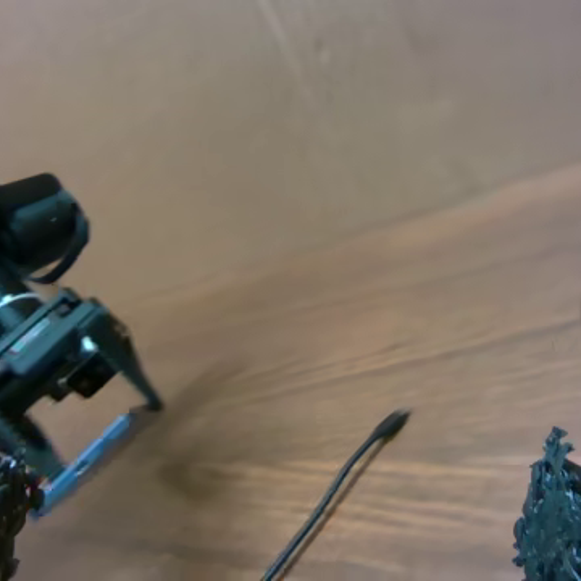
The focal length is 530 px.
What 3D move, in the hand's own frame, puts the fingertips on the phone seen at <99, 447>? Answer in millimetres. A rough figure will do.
Left 97 mm, then down 123 mm, then forward 146 mm
